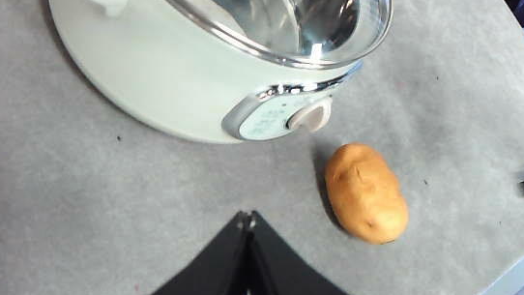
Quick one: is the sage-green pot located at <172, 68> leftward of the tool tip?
yes
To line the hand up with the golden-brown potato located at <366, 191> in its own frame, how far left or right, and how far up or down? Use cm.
right by 10.3 cm / down by 10.8 cm
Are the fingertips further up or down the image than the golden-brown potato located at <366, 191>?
down
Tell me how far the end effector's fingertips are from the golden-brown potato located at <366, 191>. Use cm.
28.0 cm
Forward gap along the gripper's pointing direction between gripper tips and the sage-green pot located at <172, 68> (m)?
0.166 m
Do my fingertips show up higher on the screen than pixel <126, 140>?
no
